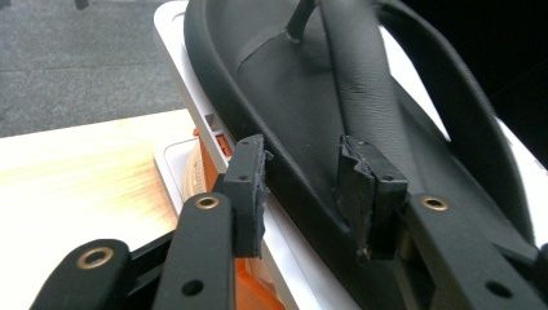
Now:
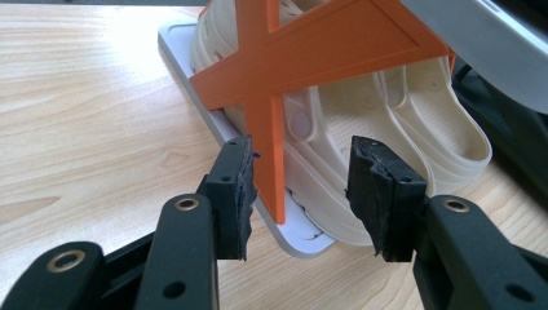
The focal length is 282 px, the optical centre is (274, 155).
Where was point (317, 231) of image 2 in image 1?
out of view
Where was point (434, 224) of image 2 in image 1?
on the gripper
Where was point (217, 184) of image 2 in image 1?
on the gripper
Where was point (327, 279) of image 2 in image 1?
out of view
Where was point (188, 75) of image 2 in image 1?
[178, 209]
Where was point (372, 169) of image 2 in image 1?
on the gripper
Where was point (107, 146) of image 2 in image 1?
hidden
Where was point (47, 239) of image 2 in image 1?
out of view
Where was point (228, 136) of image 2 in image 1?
hidden
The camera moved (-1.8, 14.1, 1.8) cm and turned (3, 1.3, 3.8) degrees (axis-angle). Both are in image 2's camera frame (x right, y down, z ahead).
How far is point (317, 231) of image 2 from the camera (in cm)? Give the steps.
Same point in image 1: out of view, so can't triangulate
Depth ≈ 20.5 cm
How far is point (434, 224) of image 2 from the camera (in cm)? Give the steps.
Same point in image 1: it moves with the camera, so can't triangulate
Depth ≈ 6.7 cm
